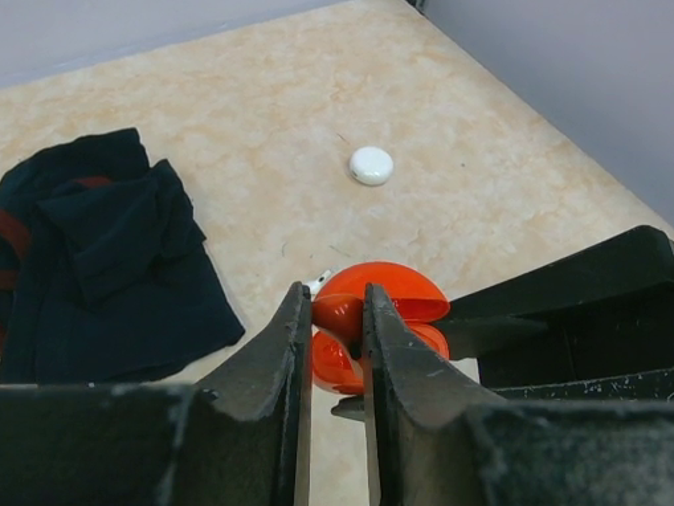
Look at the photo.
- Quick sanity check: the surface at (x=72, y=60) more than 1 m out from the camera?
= No
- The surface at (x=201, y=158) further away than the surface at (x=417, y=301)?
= Yes
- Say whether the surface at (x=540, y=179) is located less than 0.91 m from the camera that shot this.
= Yes
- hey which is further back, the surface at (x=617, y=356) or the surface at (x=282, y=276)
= surface at (x=282, y=276)
